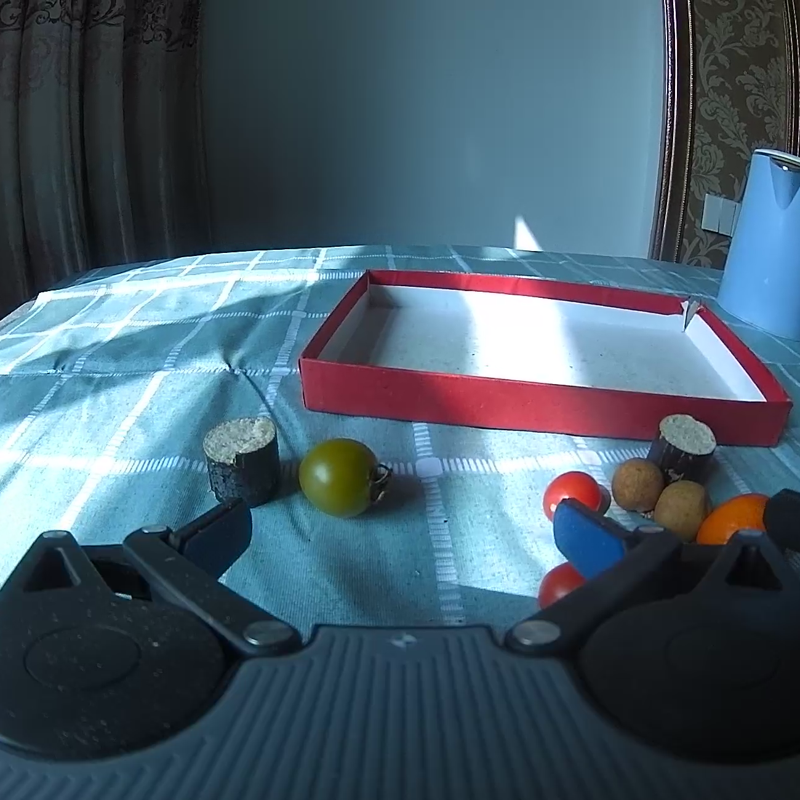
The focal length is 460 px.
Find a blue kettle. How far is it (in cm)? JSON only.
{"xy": [773, 271], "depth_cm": 41.2}
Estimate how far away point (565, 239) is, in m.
1.068
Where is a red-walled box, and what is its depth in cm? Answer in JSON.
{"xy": [452, 348], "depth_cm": 33.7}
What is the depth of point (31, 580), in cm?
6.3
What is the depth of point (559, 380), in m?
0.303
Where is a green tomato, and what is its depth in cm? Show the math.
Pixel: (342, 476)
Edges: (312, 449), (370, 505)
Size in pixels = √((370 - 312)² + (505 - 449)²) = 81 px
Actual size ≈ 3.3 cm
Distance from the camera = focal length · actual size / size in pixels = 460 · 3.3 / 81 = 18.7 cm
